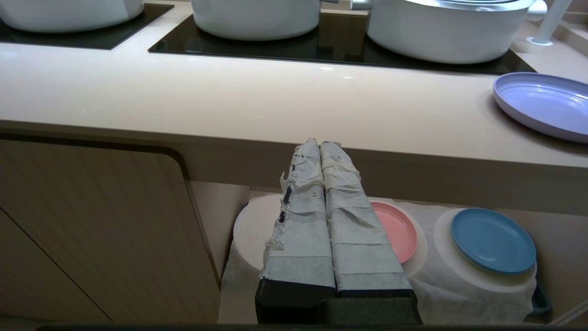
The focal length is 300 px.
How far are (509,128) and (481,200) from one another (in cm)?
11.5

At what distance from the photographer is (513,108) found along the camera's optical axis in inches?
17.33

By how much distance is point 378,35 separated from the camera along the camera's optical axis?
65.4 cm

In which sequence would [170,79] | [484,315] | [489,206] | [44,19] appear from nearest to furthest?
[489,206] → [170,79] → [44,19] → [484,315]

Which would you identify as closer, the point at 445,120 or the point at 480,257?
the point at 445,120

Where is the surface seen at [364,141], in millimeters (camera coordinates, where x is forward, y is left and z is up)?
(406, -97, 36)

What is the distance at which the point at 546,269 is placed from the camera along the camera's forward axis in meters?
0.729

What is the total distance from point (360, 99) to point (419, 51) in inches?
8.23

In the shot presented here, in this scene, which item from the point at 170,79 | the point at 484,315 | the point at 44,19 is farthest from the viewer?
the point at 484,315

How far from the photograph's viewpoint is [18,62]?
1.829ft

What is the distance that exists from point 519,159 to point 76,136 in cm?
60.5

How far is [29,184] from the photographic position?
0.499 m

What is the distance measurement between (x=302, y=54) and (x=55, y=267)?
2.483 ft

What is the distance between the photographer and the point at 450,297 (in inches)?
27.75

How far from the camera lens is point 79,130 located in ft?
1.377

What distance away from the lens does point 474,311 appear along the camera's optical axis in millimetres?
708

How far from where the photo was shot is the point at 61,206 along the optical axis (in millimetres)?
537

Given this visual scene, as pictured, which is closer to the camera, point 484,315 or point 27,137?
point 27,137

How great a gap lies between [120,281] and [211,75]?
1.842 ft

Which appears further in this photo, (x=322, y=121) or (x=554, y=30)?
(x=554, y=30)

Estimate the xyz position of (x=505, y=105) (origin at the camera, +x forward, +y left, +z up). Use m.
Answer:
(0.454, -0.324, 0.095)

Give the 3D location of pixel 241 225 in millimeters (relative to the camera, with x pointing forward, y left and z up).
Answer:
(790, 134, -152)

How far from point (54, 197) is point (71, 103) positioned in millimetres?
179
